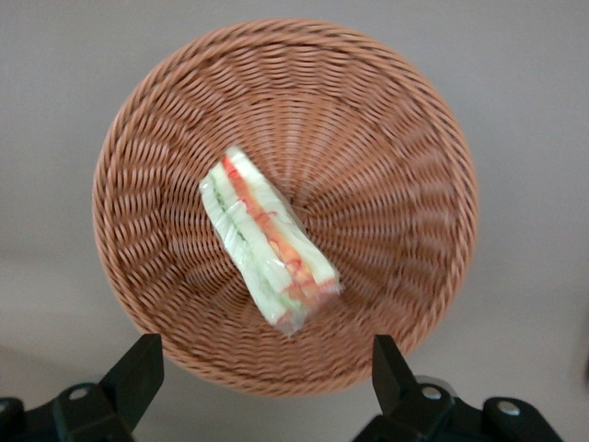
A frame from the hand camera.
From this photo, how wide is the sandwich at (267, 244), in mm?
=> 51
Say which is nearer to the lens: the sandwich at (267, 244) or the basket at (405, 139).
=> sandwich
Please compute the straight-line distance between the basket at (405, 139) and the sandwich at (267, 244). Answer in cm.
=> 14.6
